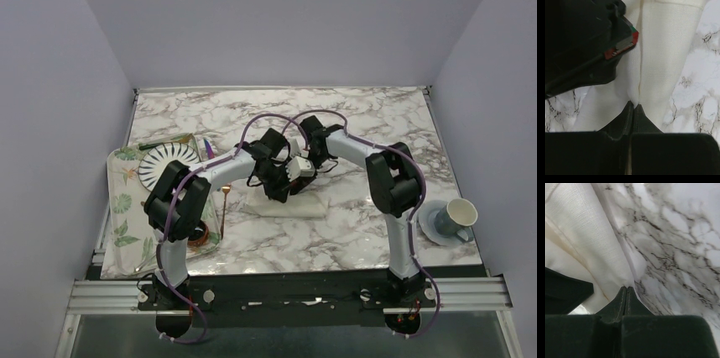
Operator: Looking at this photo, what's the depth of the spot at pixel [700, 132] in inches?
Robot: 8.1
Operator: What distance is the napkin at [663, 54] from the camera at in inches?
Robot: 5.8
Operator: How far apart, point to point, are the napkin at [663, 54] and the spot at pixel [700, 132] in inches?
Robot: 5.4
